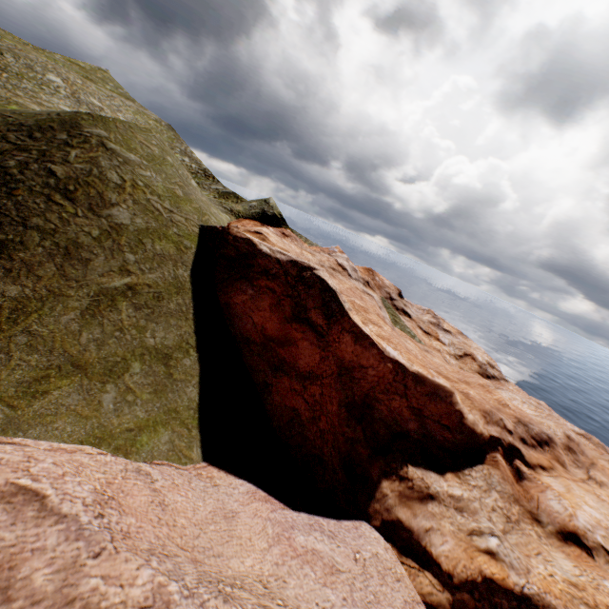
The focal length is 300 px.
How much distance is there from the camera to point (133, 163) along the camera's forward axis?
20.4 metres

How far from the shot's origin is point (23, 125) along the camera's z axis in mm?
18641

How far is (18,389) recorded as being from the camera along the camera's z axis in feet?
38.5

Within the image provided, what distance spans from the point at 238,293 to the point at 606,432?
3590 inches

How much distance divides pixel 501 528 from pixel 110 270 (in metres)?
26.2

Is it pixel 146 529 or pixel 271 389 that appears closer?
pixel 146 529

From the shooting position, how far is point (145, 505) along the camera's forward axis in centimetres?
1105

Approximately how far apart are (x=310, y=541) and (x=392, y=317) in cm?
2411

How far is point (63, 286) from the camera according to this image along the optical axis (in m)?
14.6

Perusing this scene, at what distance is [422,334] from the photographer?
3506 centimetres

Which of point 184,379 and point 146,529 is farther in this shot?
point 184,379

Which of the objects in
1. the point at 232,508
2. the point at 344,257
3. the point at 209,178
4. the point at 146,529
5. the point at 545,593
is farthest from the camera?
the point at 209,178

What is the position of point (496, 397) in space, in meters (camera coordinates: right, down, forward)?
(16.66, 8.06, 26.45)

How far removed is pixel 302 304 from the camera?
20141 millimetres

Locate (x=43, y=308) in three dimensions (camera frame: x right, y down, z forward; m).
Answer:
(-11.70, 0.19, 13.64)

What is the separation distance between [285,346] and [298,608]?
12.2 meters

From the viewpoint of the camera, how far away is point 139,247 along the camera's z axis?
17.9 meters

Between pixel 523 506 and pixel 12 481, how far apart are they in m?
26.3

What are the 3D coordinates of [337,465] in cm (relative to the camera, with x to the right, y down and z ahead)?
(184, 905, 1708)

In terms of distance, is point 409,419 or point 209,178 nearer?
point 409,419

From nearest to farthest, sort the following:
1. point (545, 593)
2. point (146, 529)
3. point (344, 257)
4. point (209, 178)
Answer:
point (146, 529) → point (545, 593) → point (344, 257) → point (209, 178)

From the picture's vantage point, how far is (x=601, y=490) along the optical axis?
2391cm

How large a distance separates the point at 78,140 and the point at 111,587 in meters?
22.8
